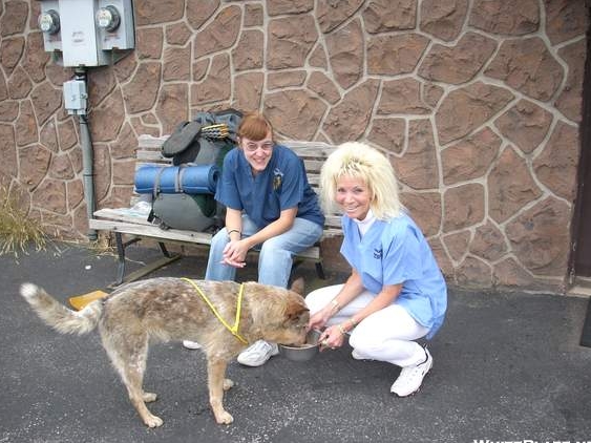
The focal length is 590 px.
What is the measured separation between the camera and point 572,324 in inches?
173

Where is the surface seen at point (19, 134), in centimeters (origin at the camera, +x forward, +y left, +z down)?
(698, 326, -102)

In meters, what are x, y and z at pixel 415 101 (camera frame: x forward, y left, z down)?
(5.04, -1.02, -1.02)

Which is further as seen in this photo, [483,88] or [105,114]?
[105,114]

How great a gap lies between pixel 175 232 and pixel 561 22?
347 cm

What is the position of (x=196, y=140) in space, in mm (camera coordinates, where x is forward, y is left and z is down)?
(5139, 857, -706)

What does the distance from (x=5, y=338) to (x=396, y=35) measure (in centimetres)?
394

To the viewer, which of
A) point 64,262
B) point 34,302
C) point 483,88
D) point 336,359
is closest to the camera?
point 34,302

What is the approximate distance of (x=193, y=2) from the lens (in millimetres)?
5771

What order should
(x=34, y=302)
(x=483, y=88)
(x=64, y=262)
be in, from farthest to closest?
(x=64, y=262) → (x=483, y=88) → (x=34, y=302)

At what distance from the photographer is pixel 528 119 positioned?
4.74 metres

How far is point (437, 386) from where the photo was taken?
361 cm

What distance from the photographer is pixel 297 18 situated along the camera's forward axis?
17.5 feet

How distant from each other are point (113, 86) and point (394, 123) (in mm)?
3084

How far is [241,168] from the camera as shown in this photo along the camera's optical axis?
13.9ft

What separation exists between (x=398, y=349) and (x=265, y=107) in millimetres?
3049

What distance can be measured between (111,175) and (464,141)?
12.4 feet

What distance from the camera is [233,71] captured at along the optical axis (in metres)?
5.73

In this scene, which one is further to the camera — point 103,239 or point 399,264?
point 103,239

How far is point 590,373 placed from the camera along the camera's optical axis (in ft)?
12.2

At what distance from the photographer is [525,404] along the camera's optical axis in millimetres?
3386

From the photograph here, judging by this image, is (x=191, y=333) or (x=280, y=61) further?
(x=280, y=61)

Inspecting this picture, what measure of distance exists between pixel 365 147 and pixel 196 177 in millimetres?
1794
